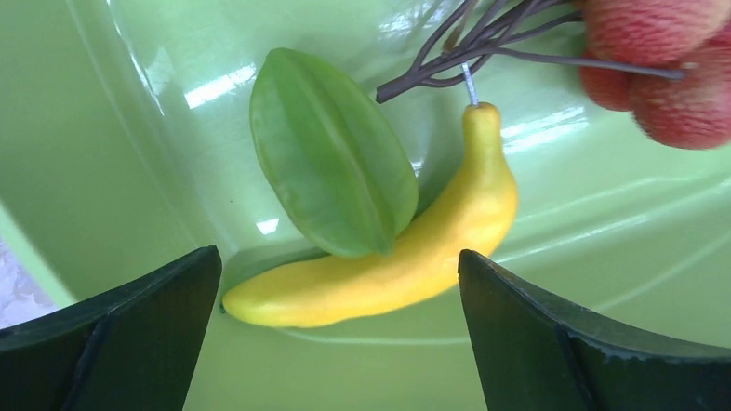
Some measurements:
If objects are stored in an array ordered by image column, with index 0 at the left, which gets the last index: the yellow banana located at (318, 292) or the red fruit located at (690, 111)?
the red fruit
Moving leftward in the image from the red fruit located at (690, 111), is the gripper heading away from or toward the yellow banana located at (318, 292)?
toward
If both were identical tools, which would look larger to this wrist camera, the red fruit located at (690, 111) or the yellow banana located at (318, 292)?
the red fruit
